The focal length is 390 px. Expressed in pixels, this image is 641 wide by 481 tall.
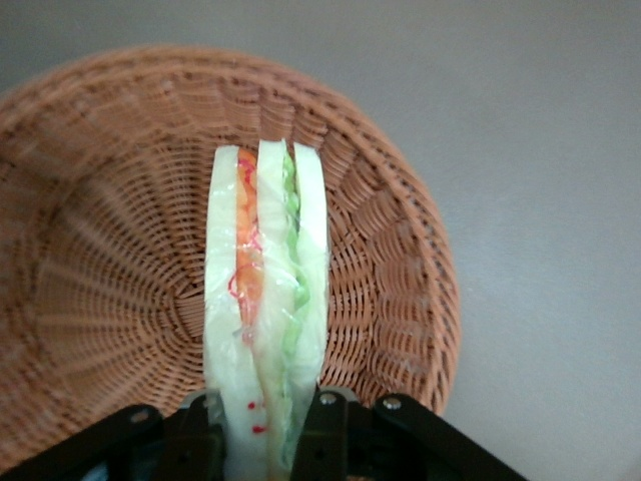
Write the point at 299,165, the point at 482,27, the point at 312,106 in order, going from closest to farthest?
the point at 299,165, the point at 312,106, the point at 482,27

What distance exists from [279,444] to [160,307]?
160 mm

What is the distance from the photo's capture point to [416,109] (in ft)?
0.85

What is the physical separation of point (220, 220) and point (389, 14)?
0.664ft

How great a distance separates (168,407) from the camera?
253 millimetres

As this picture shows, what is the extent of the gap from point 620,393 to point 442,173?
0.21 metres

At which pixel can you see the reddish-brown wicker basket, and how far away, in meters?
(111, 219), 0.237 meters

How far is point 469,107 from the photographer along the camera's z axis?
0.26 metres

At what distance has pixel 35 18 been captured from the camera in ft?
0.78

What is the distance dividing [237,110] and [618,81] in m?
0.26

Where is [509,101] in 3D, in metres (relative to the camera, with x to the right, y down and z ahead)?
(0.126, -0.098, 0.262)

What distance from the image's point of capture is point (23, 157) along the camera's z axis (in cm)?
20.0

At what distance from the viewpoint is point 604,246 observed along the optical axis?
276 millimetres

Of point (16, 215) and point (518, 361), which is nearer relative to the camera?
point (16, 215)

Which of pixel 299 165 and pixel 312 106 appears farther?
pixel 312 106

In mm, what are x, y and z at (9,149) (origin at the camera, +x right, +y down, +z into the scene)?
(-156, -48, 193)

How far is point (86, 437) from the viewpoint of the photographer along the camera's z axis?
101 millimetres

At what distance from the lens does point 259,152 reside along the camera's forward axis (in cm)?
14.0

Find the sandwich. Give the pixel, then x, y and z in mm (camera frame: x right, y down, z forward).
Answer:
(265, 291), at (-18, 15, 125)
